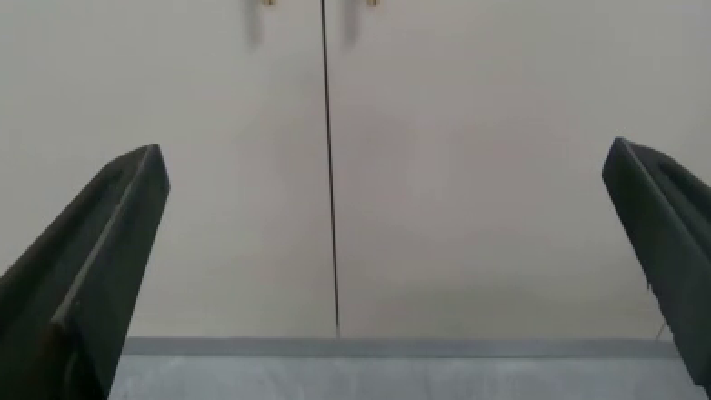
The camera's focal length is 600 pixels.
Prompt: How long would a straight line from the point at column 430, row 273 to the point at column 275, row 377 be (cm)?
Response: 28.8 centimeters

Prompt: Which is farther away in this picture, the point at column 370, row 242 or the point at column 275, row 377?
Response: The point at column 275, row 377

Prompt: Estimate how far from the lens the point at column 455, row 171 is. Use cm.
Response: 56.4 centimeters

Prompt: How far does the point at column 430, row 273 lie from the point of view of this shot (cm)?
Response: 65.6 centimeters

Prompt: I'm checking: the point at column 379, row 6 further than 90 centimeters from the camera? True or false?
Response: False

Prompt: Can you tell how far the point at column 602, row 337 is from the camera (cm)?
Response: 72.7 centimeters

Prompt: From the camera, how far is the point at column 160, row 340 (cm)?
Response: 80.8 centimeters

